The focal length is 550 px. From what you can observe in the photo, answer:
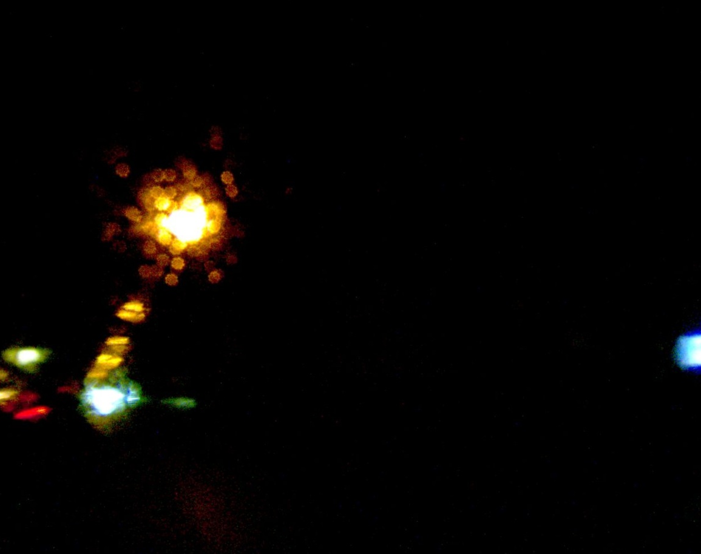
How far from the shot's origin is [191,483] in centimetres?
924

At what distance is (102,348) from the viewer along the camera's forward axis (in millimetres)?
74795

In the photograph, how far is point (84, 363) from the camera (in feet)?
220

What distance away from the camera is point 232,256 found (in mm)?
51170

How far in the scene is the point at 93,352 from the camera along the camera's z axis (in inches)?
2703

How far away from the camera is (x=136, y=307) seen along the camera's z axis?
161 feet
